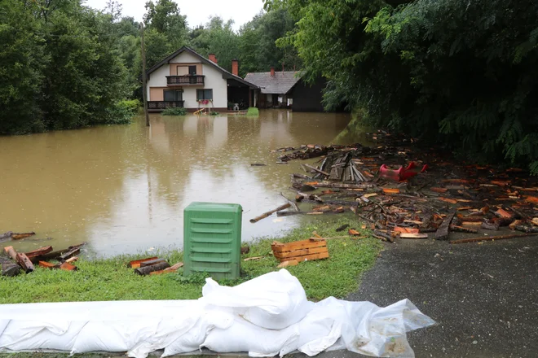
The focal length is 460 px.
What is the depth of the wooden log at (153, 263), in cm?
665.6
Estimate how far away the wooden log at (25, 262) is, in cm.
666.4
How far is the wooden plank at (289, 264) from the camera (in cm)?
639.8
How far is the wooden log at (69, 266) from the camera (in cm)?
676.2
